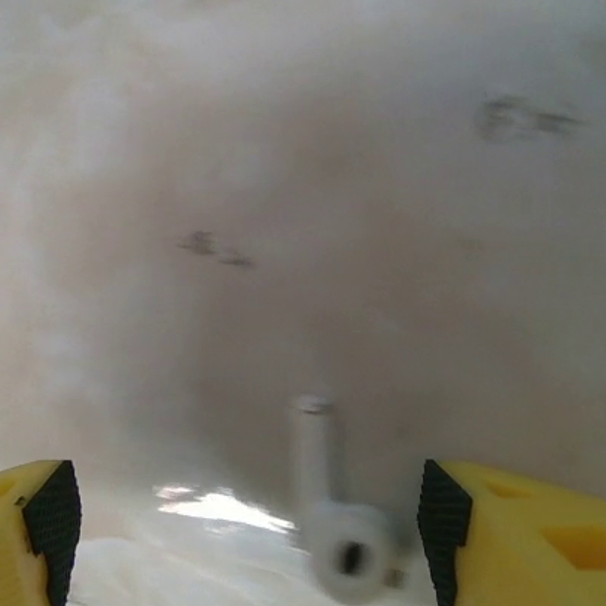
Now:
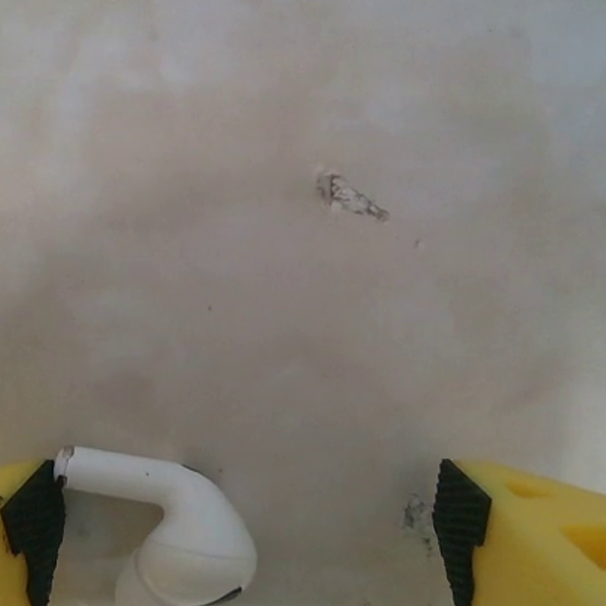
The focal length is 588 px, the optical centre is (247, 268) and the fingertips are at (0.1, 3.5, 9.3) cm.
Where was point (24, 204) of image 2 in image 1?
[4, 271]
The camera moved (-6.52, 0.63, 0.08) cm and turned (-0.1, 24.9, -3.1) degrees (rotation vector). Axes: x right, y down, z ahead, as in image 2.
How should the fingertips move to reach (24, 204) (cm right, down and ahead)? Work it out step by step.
In image 1: (4, 271)
Lens distortion: small
With the camera's turn undone = (4, 271) rotated by (0.1, -24.9, 3.1) degrees = (-391, 244)
Disparity in x = -391 - 24 = -415 px
Pixels from centre = -391 - 247 = -638 px
Depth = (focal length × move right - pixels from centre × move ahead) / disparity = (588 × (-6.52) - (-638) × 0.08) / (-415) = (-3833.76 - (-51.04)) / (-415) = -3782.72 / (-415) = 9.1 cm
Right of the camera = (x - centre x) × depth / focal length = (24 - 247) × 9.1 / 588 = -3.5 cm
Down from the camera = (y - centre y) × depth / focal length = (204 - 268) × 9.1 / 588 = -1.0 cm
Offset = (right, down, depth) - fingertips = (-3.5, -1.0, 9.1) - (0.1, 3.5, 9.3) = (-3.6, -4.5, -0.2) cm
Between the fingers? no
